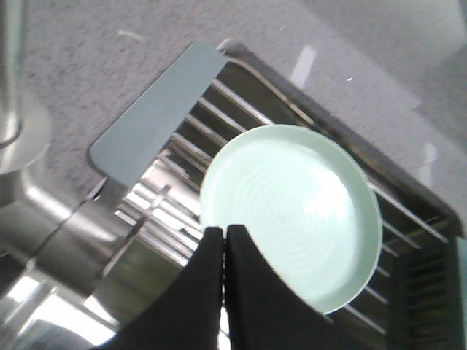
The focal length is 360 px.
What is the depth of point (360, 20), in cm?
59.2
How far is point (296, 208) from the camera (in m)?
0.38
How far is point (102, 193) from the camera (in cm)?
24.6
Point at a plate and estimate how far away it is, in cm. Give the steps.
Pixel: (281, 181)
Endpoints: (222, 149), (376, 264)
Apparent span = √((376 − 222)² + (264 − 149)²) = 192 px
Actual span ≈ 18.2 cm
Depth = focal length × actual span ÷ apparent span = 360 × 18.2 ÷ 192 = 34.1 cm
